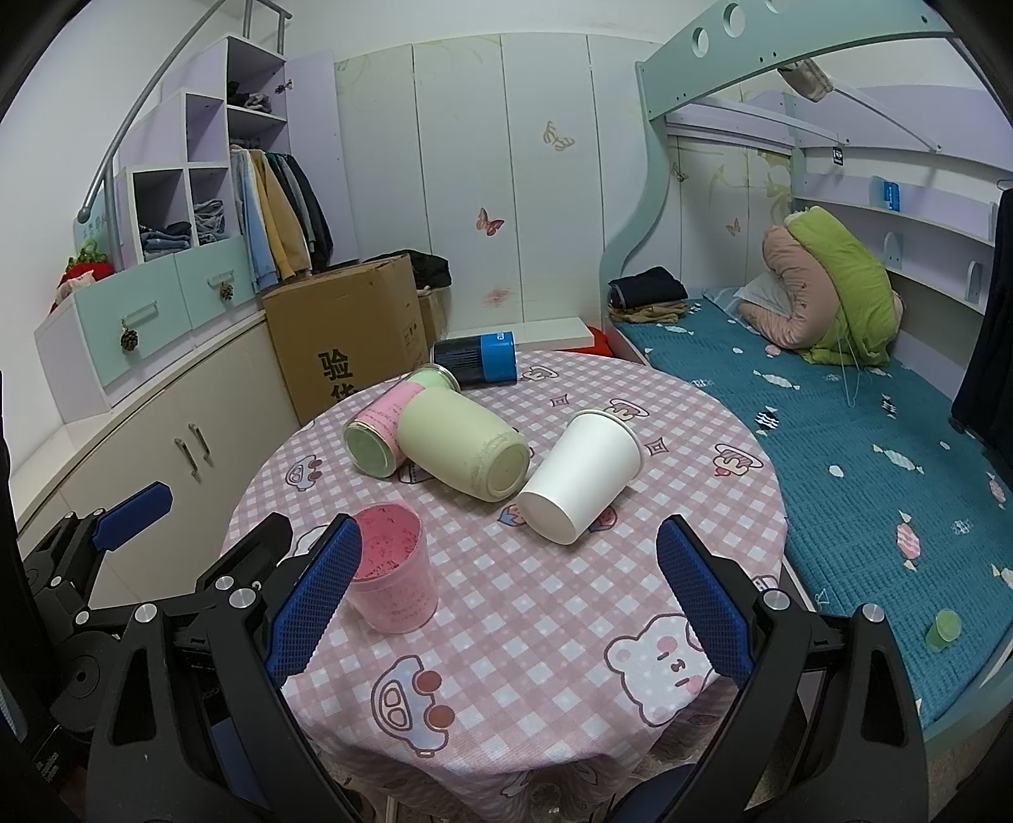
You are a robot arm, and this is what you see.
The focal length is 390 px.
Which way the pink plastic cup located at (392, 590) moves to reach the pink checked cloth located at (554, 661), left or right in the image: right.
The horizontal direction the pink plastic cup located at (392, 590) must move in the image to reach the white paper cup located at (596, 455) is right.
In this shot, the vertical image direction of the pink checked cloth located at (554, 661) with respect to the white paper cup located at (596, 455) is down.
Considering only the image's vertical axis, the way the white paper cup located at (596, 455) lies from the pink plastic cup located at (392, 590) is up.
